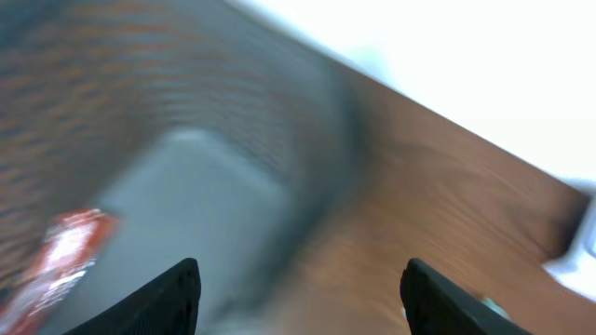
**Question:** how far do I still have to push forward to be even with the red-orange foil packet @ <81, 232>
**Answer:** 23.3cm more.

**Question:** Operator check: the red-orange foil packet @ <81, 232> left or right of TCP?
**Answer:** The red-orange foil packet @ <81, 232>? left.

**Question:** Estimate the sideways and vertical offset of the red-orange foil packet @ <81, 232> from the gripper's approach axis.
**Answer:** Move the gripper 27.7cm to the left and 16.8cm down.

